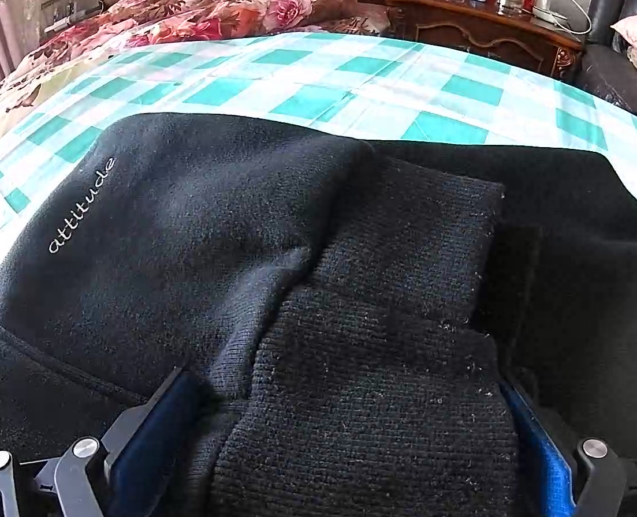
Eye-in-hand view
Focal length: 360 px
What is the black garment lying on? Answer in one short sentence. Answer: The black garment is lying on a green and white checked cloth.
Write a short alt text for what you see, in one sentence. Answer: Black clothing with ribbed cuffs lies on a checked cloth between two gripper fingers, with floral fabric and dark wooden furniture behind.
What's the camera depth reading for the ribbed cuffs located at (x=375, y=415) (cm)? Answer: Maybe 7.5 centimetres.
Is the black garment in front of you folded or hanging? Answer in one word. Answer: Folded
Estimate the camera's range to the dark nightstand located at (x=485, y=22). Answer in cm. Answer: 72.2 centimetres.
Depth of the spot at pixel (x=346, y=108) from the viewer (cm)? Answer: It's about 26.8 centimetres away.
